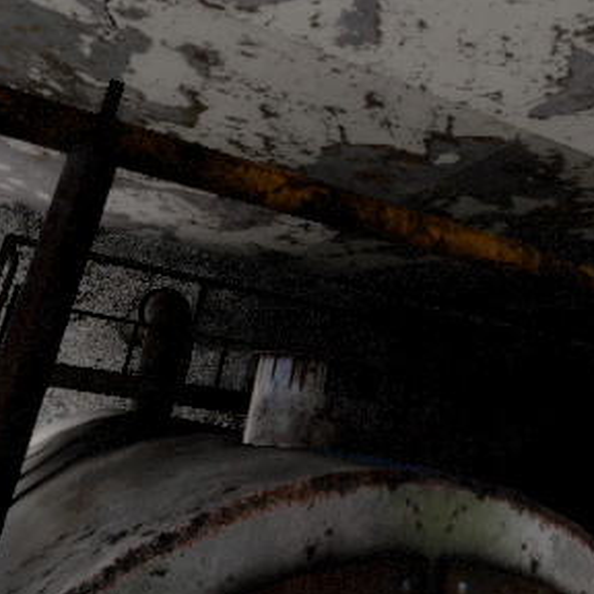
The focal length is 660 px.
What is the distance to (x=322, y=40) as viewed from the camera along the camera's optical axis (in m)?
5.39

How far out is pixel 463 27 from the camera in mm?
4775

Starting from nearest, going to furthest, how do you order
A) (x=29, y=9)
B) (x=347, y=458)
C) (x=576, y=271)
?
1. (x=576, y=271)
2. (x=347, y=458)
3. (x=29, y=9)

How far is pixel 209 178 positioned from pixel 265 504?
1.09 m

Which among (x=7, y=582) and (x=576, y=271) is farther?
(x=7, y=582)

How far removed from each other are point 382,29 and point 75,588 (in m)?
4.32

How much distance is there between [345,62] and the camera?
5677 millimetres

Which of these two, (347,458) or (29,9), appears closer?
(347,458)

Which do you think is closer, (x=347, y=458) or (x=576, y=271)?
(x=576, y=271)

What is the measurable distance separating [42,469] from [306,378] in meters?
2.73

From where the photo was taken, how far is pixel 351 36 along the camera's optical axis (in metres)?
5.23

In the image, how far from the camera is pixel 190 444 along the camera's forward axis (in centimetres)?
410

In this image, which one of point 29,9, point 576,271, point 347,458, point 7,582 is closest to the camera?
point 576,271

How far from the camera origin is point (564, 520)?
274 centimetres

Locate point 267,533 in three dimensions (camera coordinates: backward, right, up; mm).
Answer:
(-2339, -69, -728)

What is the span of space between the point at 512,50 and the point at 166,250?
10.1 metres

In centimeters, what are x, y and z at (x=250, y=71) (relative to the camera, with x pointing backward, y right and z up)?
(-620, -43, 218)

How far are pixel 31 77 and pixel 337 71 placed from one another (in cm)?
352

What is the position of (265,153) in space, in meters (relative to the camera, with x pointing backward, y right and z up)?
(-8.23, -0.37, 1.83)

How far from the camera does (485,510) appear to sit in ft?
8.56

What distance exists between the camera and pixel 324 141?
7.49 metres

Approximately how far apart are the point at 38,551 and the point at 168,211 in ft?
30.2

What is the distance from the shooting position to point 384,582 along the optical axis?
7.90ft
